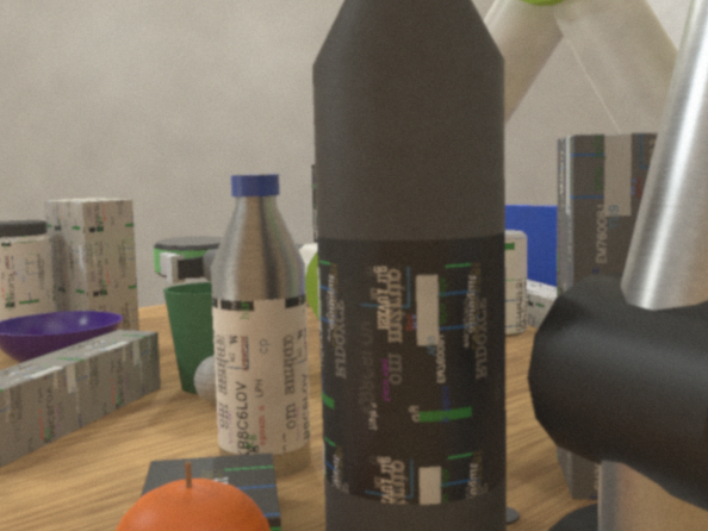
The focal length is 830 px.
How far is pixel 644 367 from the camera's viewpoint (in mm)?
289

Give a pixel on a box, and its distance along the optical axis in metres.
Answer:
(43, 399), 0.568 metres

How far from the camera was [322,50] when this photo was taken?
1.210 ft

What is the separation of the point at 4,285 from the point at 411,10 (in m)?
0.695

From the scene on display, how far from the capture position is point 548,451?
54.0 centimetres

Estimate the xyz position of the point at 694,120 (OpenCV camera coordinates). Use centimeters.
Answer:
(12.5, -5.3, 30.7)

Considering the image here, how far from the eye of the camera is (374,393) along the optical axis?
361 mm

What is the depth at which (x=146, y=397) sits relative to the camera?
68.9 cm

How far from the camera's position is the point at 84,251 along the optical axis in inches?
36.07

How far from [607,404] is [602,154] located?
179 mm

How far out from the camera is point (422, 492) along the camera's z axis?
362 mm

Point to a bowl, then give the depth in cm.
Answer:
(50, 324), 87.3 cm

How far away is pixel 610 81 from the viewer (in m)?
0.554

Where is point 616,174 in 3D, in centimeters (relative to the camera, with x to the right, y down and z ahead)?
(13.8, -4.8, 44.0)

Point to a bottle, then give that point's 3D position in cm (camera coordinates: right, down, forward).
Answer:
(261, 331), at (-5.5, 3.9, 49.1)
